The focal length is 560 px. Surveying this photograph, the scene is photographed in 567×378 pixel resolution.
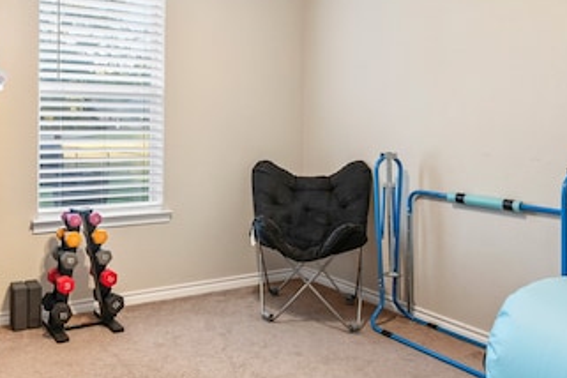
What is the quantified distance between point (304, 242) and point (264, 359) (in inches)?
36.5

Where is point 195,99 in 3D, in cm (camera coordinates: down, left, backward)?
(-60, 60, -371)

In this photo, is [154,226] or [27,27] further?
[154,226]

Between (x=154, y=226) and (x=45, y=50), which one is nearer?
(x=45, y=50)

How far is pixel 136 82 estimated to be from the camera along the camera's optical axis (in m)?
3.47

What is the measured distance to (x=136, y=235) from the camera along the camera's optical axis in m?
3.56

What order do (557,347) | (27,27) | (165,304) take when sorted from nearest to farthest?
(557,347)
(27,27)
(165,304)

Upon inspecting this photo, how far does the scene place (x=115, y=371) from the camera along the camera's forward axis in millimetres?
2627

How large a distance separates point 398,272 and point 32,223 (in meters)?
2.20

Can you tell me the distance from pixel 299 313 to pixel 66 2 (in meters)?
2.37

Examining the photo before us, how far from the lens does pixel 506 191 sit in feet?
10.3

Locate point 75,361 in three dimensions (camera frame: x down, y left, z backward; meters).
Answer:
(0.83, 1.02, -2.69)

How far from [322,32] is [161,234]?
72.1 inches

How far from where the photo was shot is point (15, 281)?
3098 mm

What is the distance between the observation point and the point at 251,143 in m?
4.03

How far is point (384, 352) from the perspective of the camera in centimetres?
311

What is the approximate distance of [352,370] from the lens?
9.40 ft

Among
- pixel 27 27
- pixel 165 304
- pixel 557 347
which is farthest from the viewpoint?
pixel 165 304

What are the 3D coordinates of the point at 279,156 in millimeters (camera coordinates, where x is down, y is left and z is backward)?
(-249, 43, -4192)

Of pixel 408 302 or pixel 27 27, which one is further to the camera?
pixel 408 302

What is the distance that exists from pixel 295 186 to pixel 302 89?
33.9 inches

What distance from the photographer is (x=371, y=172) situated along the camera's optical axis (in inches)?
144

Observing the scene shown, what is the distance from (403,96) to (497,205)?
0.87m
